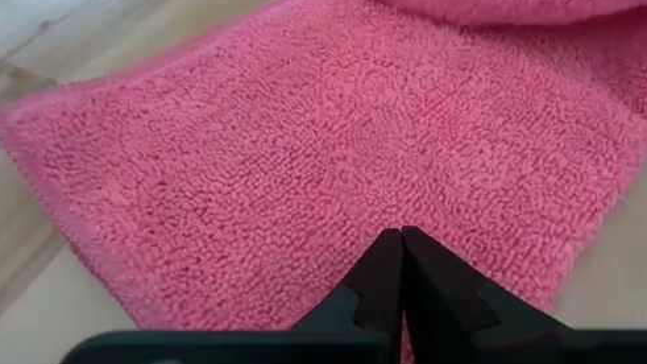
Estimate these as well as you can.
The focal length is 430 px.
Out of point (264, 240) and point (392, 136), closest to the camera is point (264, 240).
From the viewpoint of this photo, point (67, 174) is 0.133 m away.
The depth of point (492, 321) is 0.059 m.
